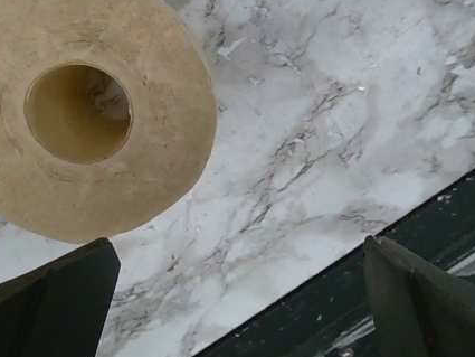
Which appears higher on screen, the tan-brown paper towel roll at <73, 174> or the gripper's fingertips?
the tan-brown paper towel roll at <73, 174>
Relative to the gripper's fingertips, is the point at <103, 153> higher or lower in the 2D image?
higher
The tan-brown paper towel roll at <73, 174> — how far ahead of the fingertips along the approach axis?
4.1 cm
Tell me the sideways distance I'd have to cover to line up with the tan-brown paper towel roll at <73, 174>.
left by 7.0 cm
